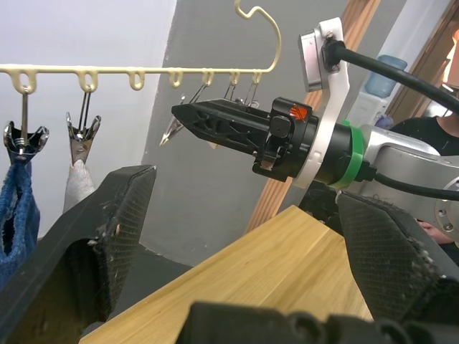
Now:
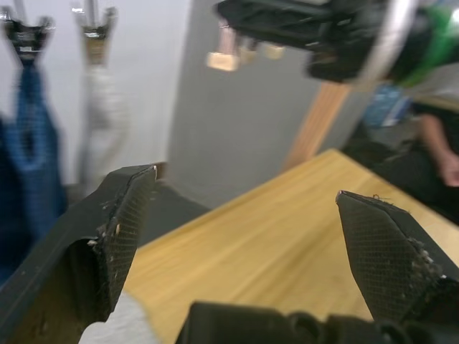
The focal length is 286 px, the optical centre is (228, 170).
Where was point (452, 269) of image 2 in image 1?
on the gripper
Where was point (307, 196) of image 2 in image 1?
[273, 253]
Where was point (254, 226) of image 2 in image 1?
[225, 287]
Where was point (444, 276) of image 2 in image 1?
on the gripper
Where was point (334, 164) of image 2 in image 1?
[296, 220]
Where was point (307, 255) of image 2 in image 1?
hidden
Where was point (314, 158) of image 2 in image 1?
[278, 215]
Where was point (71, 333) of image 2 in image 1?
on the gripper
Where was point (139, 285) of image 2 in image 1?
out of view
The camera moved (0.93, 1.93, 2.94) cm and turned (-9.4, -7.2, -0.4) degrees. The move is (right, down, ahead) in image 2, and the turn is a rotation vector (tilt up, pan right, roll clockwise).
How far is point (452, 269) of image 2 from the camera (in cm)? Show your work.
In image 1: it moves with the camera, so can't triangulate
Depth by eye: about 6.2 cm
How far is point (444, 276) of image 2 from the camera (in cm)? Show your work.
In image 1: it moves with the camera, so can't triangulate
Depth by eye: about 6.0 cm
